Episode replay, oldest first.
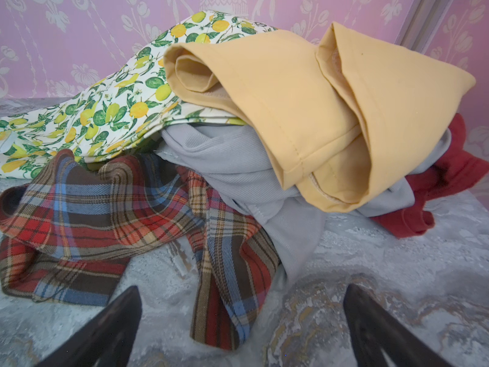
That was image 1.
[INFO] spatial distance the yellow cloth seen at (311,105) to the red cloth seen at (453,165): 155 millimetres
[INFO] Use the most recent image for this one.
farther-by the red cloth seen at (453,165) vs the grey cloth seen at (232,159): 45 millimetres
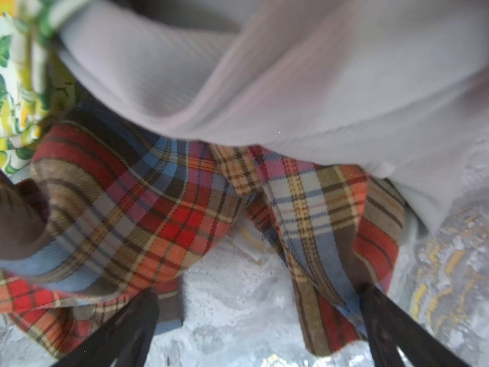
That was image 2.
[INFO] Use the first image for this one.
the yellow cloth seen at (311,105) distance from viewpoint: 125 millimetres
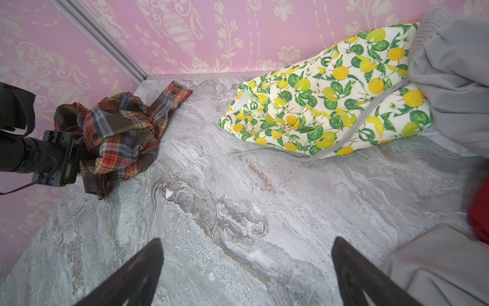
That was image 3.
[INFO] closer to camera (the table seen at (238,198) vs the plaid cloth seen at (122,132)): the table
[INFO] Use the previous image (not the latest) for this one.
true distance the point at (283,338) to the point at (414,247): 86 millimetres
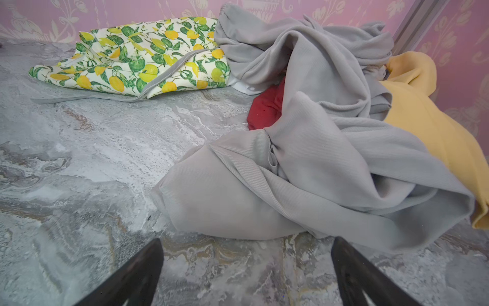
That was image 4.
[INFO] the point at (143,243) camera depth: 162 millimetres
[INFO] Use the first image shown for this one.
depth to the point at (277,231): 166 millimetres
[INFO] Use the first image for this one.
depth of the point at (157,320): 156 millimetres
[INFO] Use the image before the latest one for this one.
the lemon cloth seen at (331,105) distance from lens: 257 millimetres
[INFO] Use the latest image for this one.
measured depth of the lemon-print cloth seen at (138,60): 254 millimetres
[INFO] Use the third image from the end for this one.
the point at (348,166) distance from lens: 79 millimetres
